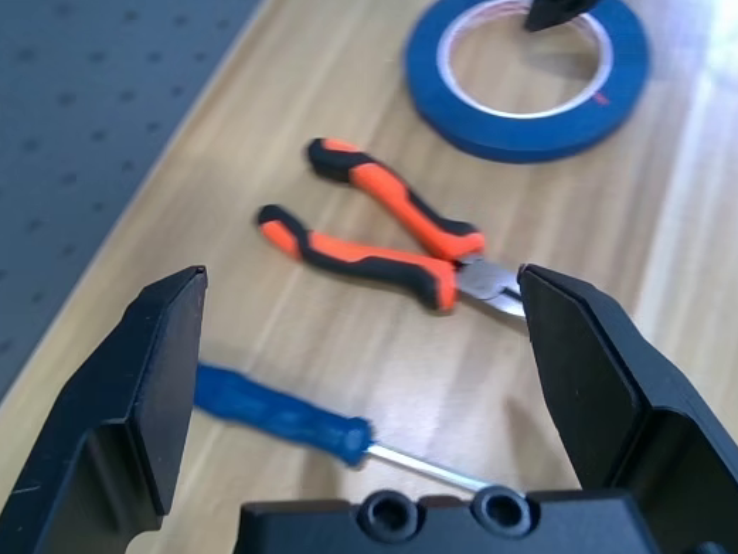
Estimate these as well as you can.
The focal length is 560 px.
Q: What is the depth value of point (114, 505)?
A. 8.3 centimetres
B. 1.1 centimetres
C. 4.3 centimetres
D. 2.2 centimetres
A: A.
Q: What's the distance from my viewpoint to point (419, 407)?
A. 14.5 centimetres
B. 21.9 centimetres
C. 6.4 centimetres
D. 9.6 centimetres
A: B.
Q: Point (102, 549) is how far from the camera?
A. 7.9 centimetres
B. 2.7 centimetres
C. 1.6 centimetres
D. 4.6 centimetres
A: A.
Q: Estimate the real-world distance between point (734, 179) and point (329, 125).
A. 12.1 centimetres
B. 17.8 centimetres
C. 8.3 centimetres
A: B.
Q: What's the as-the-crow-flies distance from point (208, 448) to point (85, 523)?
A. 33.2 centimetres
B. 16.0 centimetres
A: B.
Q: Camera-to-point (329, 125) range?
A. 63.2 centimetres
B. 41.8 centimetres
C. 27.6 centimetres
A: C.
